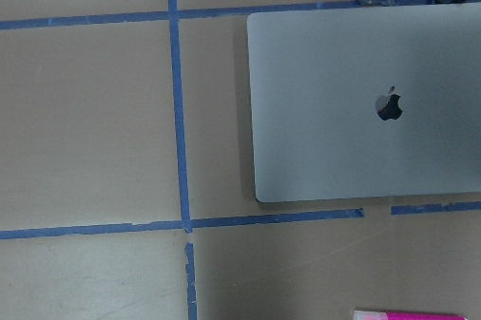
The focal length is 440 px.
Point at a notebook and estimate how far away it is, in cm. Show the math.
Location: (372, 98)
Opposite edges: (369, 8), (378, 196)
Apparent size = sqrt((378 - 369)^2 + (196 - 8)^2) = 188 px
Actual size ≈ 21.2 cm
Distance from the camera = focal length * actual size / apparent size = 440 * 21.2 / 188 = 49.6 cm
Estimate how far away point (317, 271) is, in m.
0.514
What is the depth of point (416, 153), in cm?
50.0
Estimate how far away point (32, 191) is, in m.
0.508
